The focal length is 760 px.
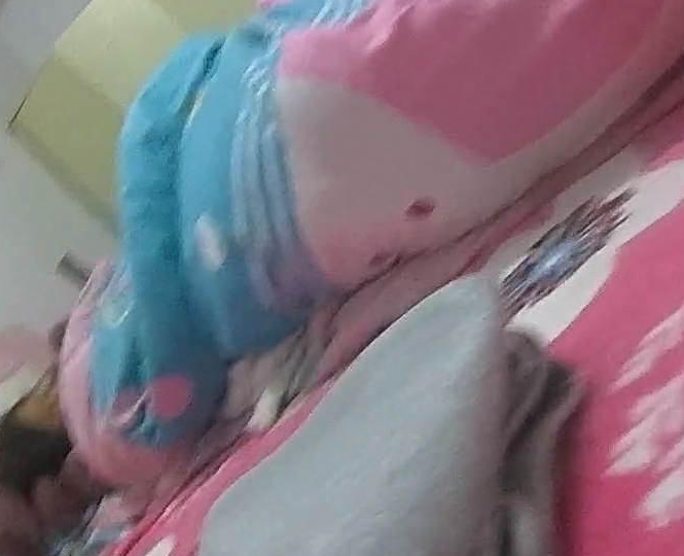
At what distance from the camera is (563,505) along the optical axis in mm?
242

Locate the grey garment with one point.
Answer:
(374,479)

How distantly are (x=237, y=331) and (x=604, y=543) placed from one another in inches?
27.41

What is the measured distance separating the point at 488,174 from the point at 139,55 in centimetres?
214.2

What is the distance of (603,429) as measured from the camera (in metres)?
0.261

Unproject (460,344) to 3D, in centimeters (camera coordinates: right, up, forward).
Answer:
(4.0, -2.2, 25.7)

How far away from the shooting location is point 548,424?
0.846 feet

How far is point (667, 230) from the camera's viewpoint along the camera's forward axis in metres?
0.382

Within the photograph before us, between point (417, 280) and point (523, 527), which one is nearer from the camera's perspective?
point (523, 527)

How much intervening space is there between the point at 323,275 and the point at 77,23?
2.131 m

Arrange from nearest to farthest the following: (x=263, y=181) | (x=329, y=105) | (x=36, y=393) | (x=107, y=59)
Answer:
(x=329, y=105), (x=263, y=181), (x=36, y=393), (x=107, y=59)

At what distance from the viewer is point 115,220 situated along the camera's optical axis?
2.733 m

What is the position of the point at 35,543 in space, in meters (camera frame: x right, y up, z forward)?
(-0.541, -0.443, 1.199)

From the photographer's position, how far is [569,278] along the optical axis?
0.453 m

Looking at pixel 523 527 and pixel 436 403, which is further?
pixel 436 403

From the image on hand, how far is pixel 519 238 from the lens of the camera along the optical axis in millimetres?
627

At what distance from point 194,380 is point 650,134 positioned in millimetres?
628

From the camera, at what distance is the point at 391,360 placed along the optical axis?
0.293 meters
